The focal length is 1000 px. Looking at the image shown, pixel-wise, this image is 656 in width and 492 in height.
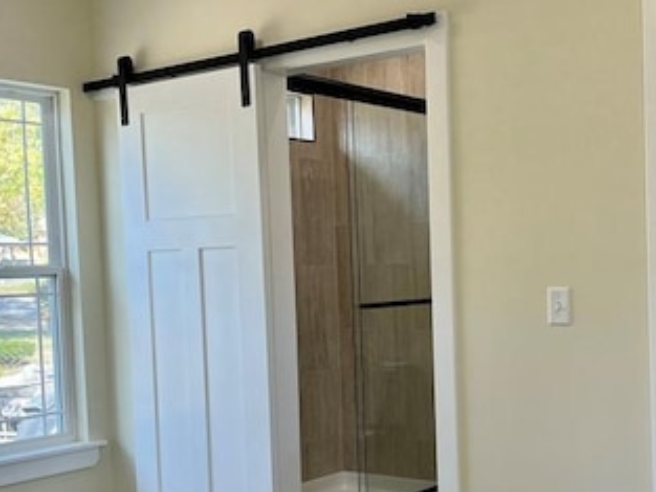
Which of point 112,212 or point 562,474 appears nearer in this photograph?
point 562,474

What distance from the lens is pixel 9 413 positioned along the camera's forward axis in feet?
13.9

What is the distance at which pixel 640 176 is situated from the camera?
2.92 metres

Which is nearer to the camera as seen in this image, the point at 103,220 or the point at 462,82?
the point at 462,82

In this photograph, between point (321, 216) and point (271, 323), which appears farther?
point (321, 216)

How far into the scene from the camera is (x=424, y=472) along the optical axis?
4.82m

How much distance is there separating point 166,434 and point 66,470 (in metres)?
0.47

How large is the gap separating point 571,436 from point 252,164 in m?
1.61

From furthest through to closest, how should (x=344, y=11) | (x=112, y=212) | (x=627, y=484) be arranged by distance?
(x=112, y=212)
(x=344, y=11)
(x=627, y=484)

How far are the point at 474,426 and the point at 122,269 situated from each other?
6.07 ft

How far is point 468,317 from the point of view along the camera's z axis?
3.32 meters

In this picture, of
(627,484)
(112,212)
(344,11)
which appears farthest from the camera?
(112,212)

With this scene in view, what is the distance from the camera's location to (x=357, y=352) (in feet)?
16.2

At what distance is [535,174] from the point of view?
3147 mm

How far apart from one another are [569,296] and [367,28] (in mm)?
1174

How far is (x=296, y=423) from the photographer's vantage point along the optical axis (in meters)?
4.00

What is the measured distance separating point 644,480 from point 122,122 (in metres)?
2.61

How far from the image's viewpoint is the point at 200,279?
4.11m

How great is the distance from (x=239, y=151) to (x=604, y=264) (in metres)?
1.56

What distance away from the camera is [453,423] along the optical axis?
131 inches

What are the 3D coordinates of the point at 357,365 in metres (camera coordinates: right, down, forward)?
(0.15, 0.59, 4.92)

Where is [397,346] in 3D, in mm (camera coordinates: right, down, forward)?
(345, 501, 4965)

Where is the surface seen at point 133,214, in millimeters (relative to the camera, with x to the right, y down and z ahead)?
(-810, -125, 4332)
